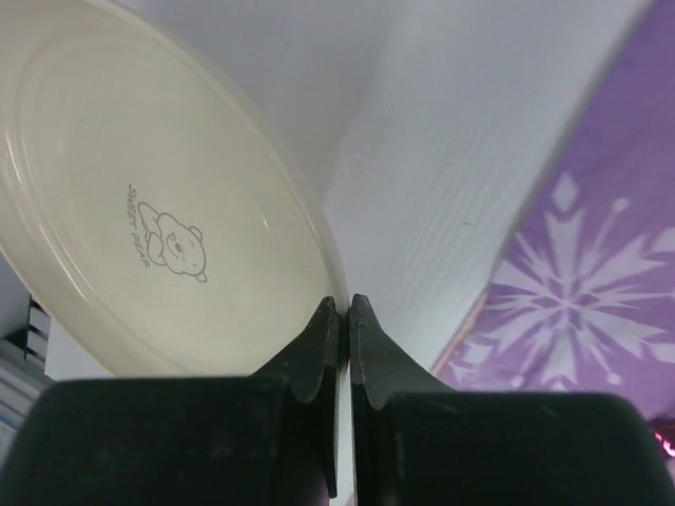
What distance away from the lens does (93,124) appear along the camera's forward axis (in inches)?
6.62

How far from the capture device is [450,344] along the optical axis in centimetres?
25.8

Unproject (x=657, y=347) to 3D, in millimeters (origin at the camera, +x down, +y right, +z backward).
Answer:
(51, 172, -223)

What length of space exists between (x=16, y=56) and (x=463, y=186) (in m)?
0.210

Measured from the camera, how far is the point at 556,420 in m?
0.032

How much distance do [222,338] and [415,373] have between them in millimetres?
131

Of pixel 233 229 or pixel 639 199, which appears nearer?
pixel 233 229

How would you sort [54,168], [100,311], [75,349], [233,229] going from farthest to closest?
[75,349] → [100,311] → [54,168] → [233,229]

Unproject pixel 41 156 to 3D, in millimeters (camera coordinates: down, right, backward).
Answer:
(-44, -137, -185)

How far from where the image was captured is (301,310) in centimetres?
16.7

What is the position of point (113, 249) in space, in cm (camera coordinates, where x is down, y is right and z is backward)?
(-0.2, -11.0, -19.6)

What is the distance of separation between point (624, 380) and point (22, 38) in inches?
13.01

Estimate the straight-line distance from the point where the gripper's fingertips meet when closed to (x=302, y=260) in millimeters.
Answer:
25

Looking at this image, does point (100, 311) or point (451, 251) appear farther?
point (451, 251)

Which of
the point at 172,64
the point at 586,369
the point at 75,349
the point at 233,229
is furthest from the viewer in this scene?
the point at 75,349

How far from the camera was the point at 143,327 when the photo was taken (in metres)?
0.207

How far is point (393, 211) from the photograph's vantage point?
245 millimetres

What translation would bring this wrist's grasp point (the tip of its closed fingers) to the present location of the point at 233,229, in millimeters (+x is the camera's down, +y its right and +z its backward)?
(-29, -45, -17)

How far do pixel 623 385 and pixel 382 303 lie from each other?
0.480 ft

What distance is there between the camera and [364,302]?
13.8cm

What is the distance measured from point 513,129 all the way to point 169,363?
0.213m

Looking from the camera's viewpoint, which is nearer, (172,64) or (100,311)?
(172,64)

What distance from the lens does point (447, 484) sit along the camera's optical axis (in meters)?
0.029

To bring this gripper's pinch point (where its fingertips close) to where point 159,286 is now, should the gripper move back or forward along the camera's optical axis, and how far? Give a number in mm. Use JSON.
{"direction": "forward", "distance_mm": 45}

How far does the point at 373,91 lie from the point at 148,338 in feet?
0.585

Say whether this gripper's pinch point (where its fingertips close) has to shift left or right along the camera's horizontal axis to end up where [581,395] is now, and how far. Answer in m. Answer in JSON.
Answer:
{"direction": "right", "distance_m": 0.018}

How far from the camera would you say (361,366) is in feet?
0.278
